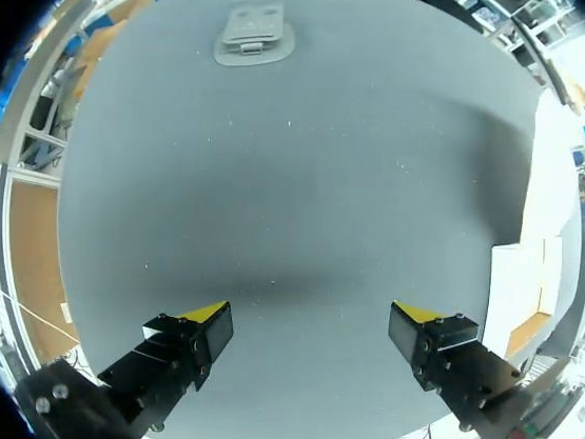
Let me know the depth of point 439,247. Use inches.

About 6.8 inches

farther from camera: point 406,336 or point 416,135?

Point 416,135

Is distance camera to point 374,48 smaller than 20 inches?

Yes

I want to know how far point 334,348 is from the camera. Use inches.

About 6.4 inches

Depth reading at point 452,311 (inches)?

About 6.8 inches

